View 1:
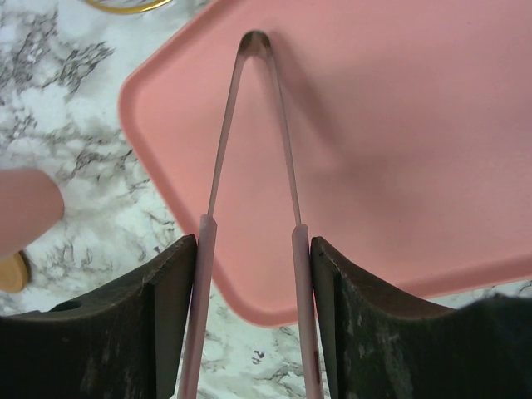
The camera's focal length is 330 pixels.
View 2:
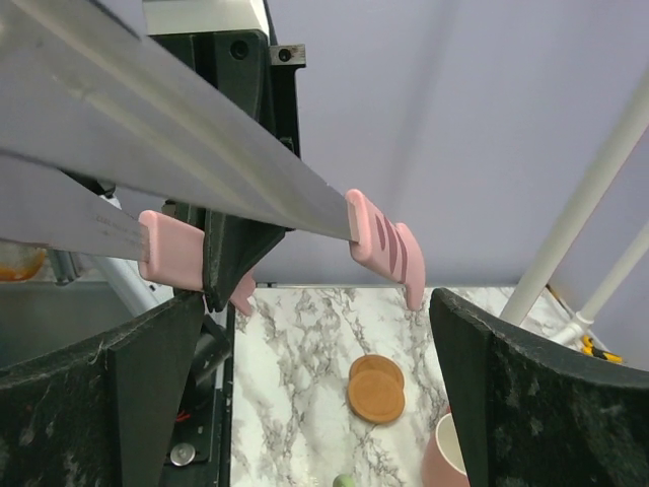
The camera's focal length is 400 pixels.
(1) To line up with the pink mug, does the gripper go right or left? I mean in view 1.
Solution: left
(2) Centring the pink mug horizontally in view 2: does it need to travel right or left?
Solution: left
